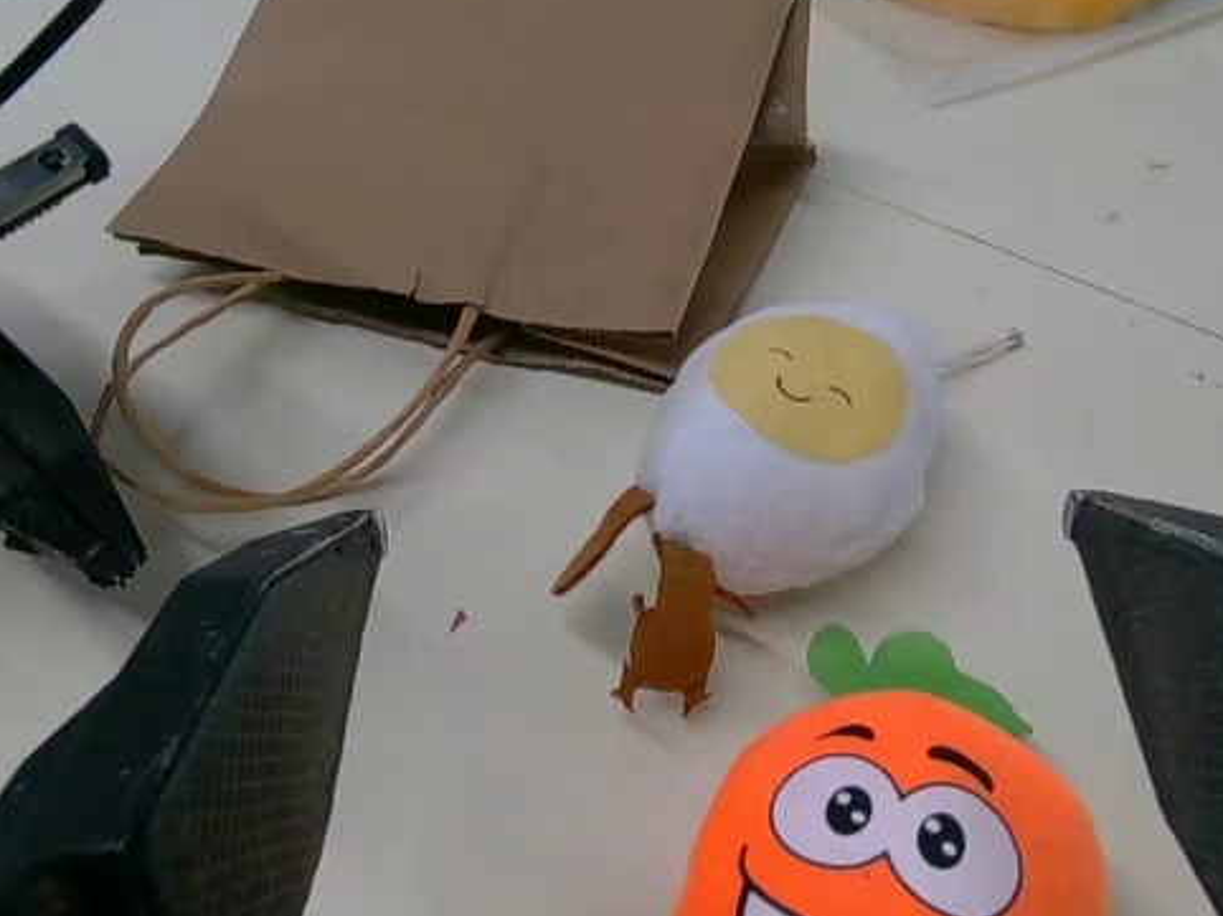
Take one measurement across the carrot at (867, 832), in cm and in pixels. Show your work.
True span ~ 6.6 cm
Edges: (701, 832), (1094, 832)
Span in the image = 1094 - 701 = 393 px
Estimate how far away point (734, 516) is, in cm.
21.9
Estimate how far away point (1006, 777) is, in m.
0.167
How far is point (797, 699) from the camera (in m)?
0.227
